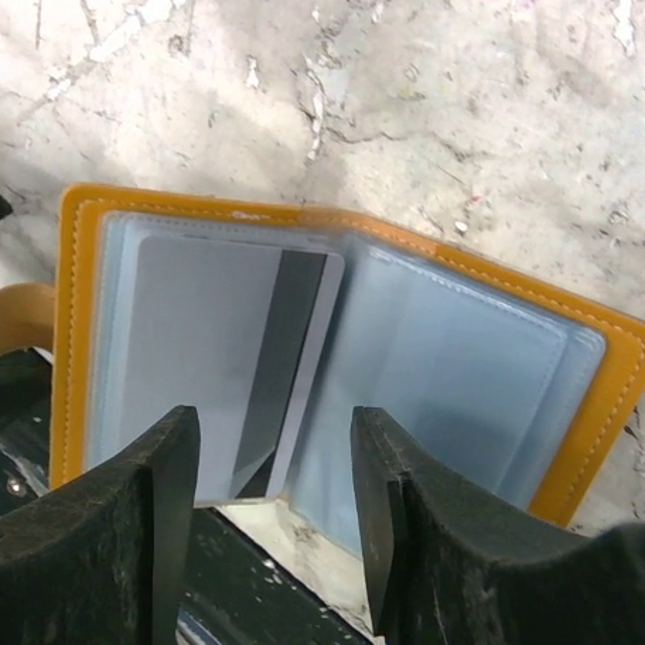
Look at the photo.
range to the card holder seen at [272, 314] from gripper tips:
0.03m
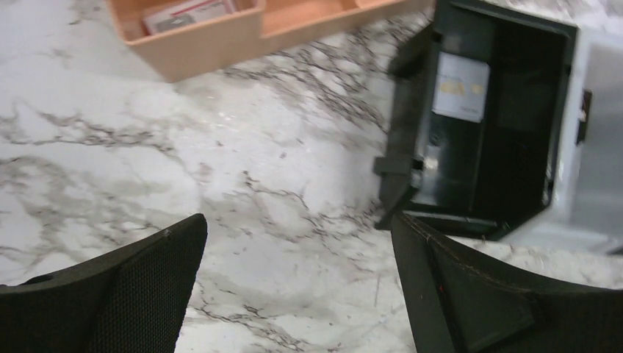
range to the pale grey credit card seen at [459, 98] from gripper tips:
0.23m
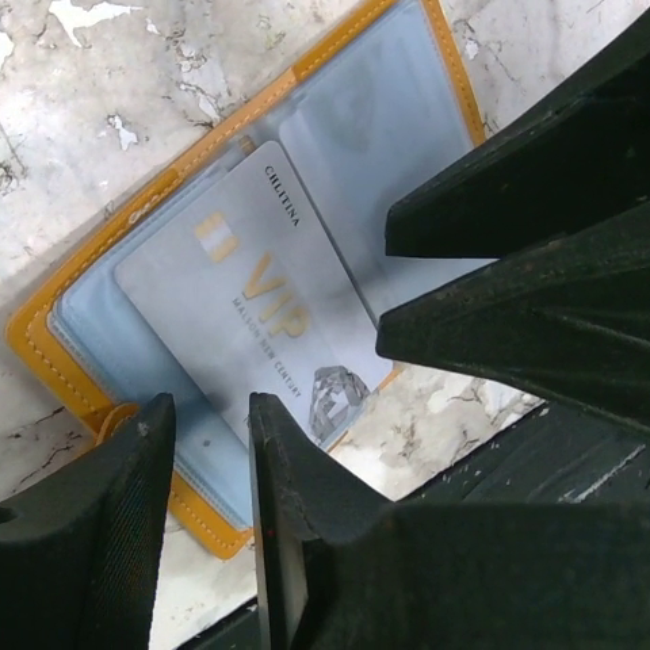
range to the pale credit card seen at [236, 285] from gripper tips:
0.03m
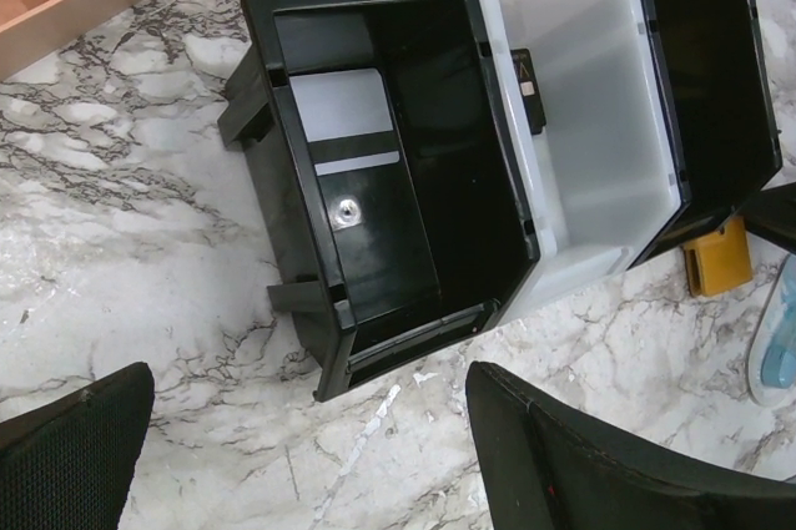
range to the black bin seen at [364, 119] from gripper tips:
0.21m
